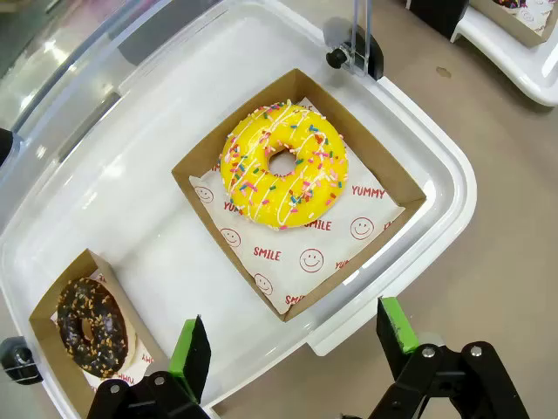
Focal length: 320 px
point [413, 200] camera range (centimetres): 21.6
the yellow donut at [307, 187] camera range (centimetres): 21.0
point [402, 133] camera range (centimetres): 22.9
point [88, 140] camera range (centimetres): 28.6
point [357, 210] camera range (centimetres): 23.7
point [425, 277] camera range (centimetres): 22.6
